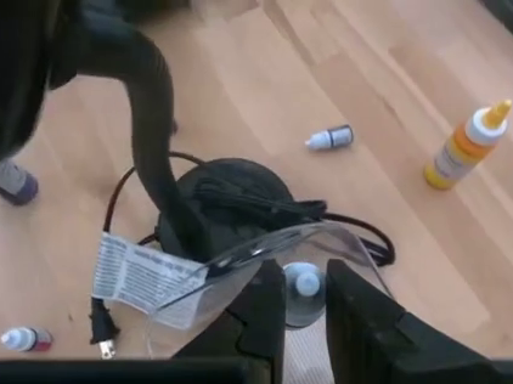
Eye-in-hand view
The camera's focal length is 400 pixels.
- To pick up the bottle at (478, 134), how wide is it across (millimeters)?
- 32mm
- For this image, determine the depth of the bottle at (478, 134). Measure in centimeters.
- 31.0cm
